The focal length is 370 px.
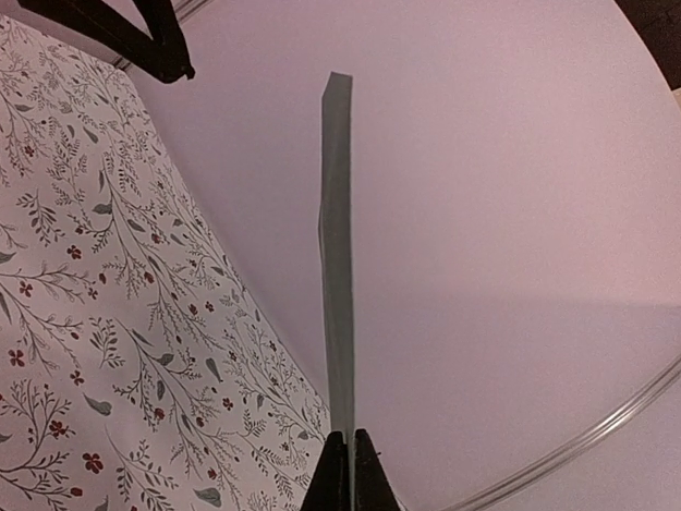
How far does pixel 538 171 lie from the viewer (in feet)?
1.900

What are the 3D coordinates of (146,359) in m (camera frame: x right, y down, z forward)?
(-0.189, 0.101, 0.319)

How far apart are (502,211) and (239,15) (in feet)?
2.012

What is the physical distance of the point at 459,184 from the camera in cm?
59.7

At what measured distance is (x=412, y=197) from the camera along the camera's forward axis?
60.6 centimetres

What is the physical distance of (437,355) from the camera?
629 mm

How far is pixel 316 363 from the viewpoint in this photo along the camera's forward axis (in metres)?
0.650

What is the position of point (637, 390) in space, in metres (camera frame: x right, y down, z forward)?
(0.650, 0.297, 0.594)

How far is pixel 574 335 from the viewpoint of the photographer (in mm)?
601

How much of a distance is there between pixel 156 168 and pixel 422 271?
1.553 ft

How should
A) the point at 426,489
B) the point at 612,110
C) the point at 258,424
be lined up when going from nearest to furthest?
the point at 258,424 → the point at 612,110 → the point at 426,489

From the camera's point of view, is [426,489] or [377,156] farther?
[426,489]

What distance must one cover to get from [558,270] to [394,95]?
0.426 meters

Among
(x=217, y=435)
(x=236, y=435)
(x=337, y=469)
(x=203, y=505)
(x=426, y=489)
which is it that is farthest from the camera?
(x=426, y=489)

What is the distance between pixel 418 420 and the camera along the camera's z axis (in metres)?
0.645

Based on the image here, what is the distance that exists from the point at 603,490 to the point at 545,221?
531 millimetres

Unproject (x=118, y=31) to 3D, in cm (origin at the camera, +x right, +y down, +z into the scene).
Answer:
(-8.1, -8.1, 10.1)

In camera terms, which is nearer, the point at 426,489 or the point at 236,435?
the point at 236,435

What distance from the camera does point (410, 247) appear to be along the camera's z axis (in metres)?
0.615

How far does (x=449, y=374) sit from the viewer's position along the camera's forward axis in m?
0.631

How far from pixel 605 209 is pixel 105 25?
0.748 m

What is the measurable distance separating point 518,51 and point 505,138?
0.178 m
